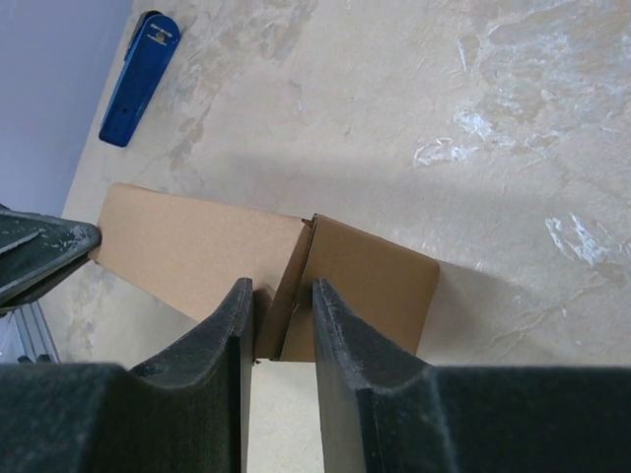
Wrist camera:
Which object lies further away from the lens, the spot at (516,38) or the spot at (347,164)? Reply in plain English. Probably the spot at (347,164).
What is the distance between the camera and the spot at (341,168)? In meters, please. A rough figure will do. Reply in plain English. The spot at (341,168) sits about 0.23 metres away.
Find the distance between the spot at (625,171) and the camera. In meters, please. A rough figure will do. Reply in plain English. It's 0.15 metres away.
distance camera the spot at (171,37)
In meters, please. A rough figure will do. Reply in plain English. About 0.39 metres from the camera.
Roughly how far is the spot at (305,433) from the spot at (516,38) in the actual scene? In meters, please. A rough figure will do. Reply in plain English. They're about 0.21 metres apart.
